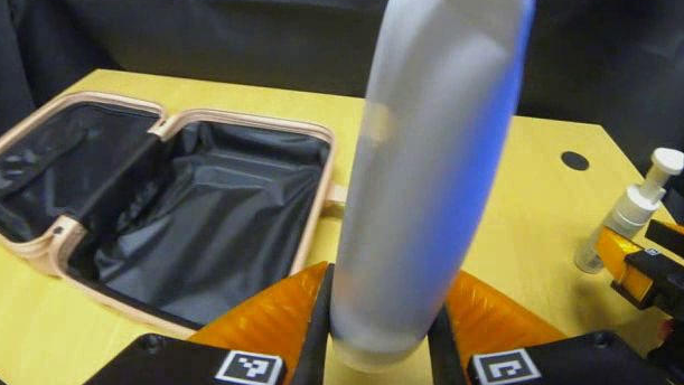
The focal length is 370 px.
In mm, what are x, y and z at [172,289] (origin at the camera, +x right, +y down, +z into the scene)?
(-159, 112, 300)

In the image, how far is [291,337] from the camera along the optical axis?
101 millimetres

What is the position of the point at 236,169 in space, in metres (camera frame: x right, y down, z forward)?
(-0.133, -0.028, 0.434)

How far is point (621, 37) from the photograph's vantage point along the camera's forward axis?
0.414 meters

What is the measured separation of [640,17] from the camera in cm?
37.4

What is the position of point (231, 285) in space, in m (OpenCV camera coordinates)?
(-0.103, 0.103, 0.313)

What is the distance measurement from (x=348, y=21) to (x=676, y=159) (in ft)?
1.603

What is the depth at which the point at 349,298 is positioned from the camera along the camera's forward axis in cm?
10.8

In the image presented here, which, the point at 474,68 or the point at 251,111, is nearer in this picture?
the point at 474,68

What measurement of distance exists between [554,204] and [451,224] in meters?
0.431

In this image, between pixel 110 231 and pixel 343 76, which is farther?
pixel 343 76

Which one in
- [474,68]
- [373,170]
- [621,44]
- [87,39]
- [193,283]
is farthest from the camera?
[87,39]

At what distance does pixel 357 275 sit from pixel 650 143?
82.7 centimetres

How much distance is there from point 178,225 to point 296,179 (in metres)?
0.155

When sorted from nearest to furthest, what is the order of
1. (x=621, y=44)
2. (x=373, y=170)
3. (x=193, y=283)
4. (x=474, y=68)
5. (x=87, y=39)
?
(x=474, y=68)
(x=373, y=170)
(x=193, y=283)
(x=621, y=44)
(x=87, y=39)

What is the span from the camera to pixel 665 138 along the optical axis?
0.547 meters

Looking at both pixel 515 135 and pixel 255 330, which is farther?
pixel 515 135

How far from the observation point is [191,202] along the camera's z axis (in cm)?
38.3

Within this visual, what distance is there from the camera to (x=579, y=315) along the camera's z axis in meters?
0.300

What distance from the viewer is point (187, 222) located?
0.361m

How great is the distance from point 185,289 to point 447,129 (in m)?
0.315

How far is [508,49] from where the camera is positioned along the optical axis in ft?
0.181

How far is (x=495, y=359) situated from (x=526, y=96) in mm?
601
